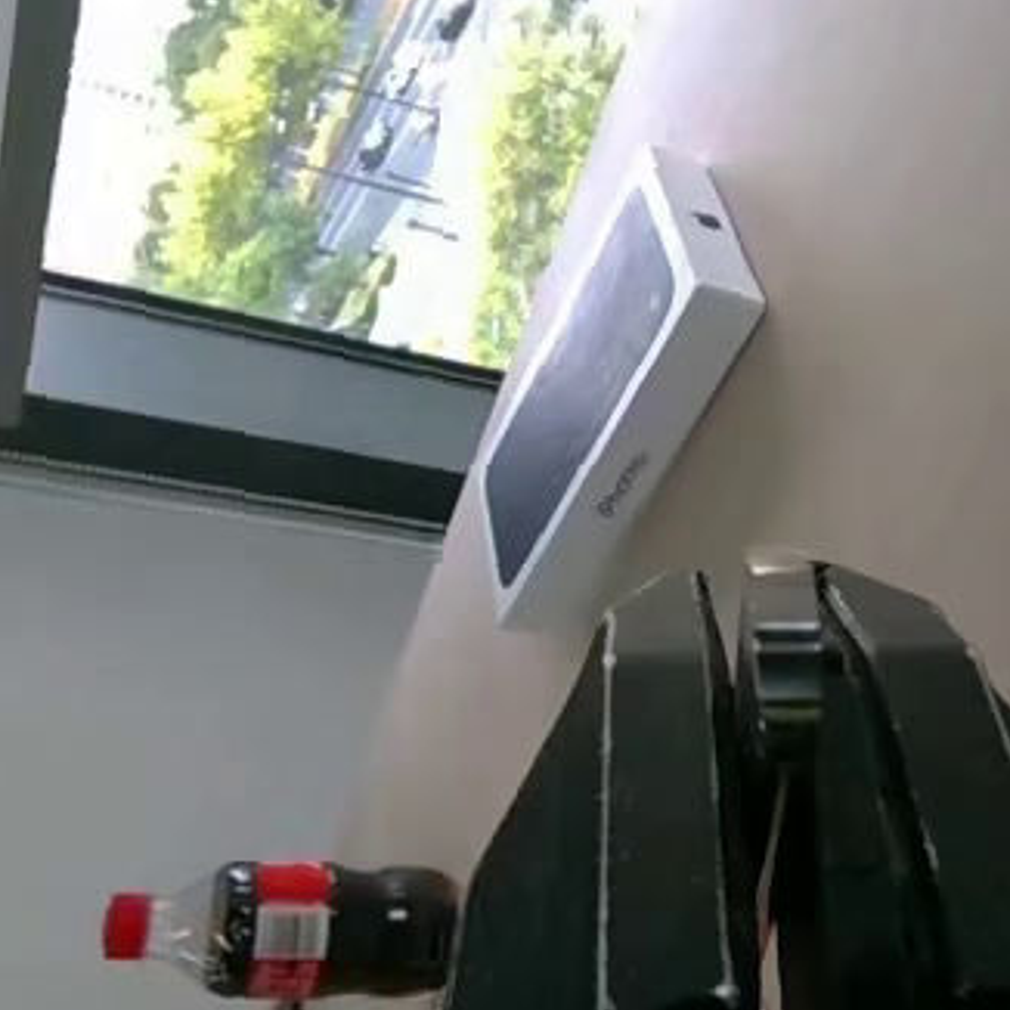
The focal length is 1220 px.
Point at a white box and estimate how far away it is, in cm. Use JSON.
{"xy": [658, 314], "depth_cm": 40.7}
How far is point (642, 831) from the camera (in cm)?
6.4
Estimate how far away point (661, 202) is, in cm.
43.3
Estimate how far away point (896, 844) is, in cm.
6.5
